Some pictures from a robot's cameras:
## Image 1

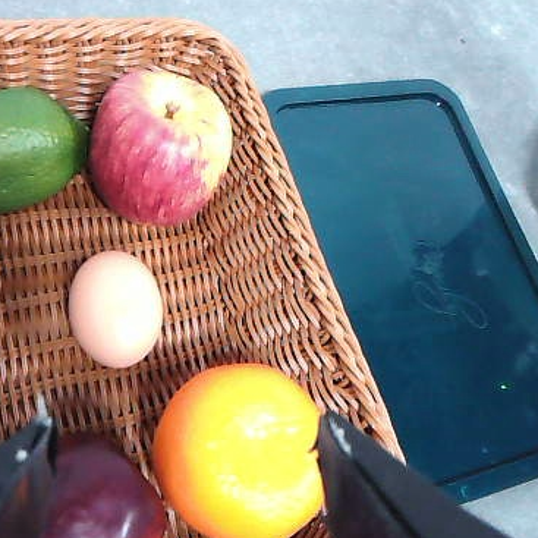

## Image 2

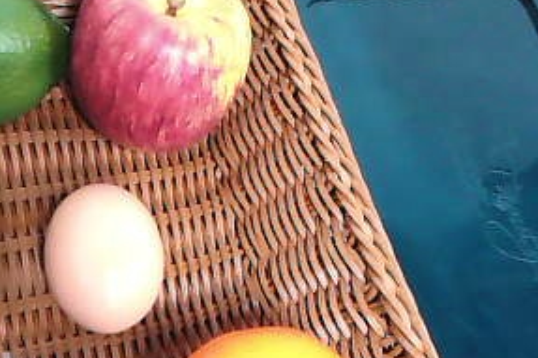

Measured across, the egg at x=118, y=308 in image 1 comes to four centimetres.
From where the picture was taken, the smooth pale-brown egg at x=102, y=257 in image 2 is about thirty centimetres away.
